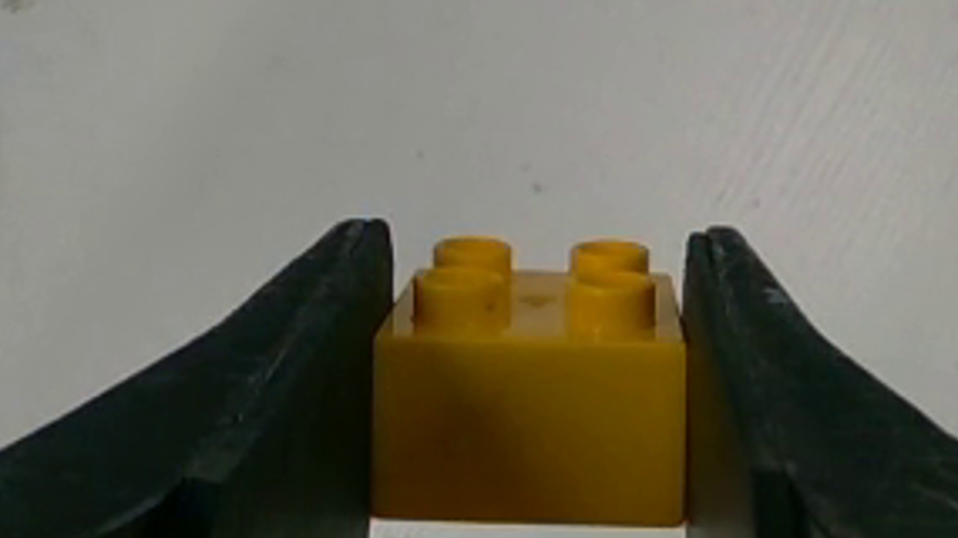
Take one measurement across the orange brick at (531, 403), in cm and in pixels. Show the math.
Real size ≈ 2.6 cm
Endpoints: (531, 274), (531, 522)
Size in the image = 522 - 274 = 248 px
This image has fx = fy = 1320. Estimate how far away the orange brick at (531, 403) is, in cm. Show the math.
Depth = focal length * real size / size in the image = 1320 * 2.6 / 248 = 13.8 cm
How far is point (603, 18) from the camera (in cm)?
38.6
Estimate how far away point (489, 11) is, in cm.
39.1
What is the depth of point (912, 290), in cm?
34.9
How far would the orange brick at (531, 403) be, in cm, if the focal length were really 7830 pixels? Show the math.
Depth = focal length * real size / size in the image = 7830 * 2.6 / 248 = 82.1 cm
